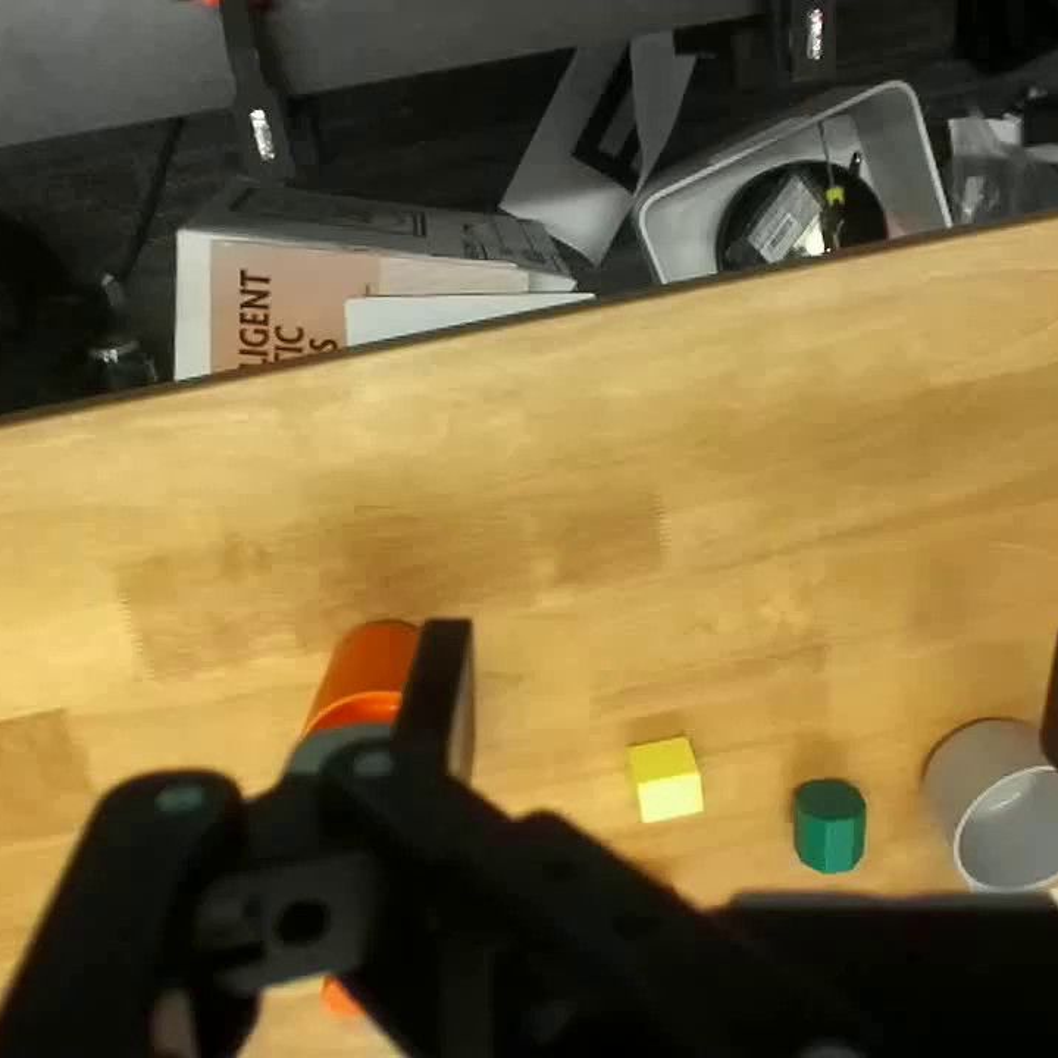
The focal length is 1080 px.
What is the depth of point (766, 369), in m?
0.52
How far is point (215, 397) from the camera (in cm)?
49.1
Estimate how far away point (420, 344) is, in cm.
49.4
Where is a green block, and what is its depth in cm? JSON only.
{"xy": [830, 805], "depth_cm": 60.9}
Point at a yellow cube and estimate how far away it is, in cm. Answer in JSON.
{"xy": [661, 761], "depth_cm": 59.0}
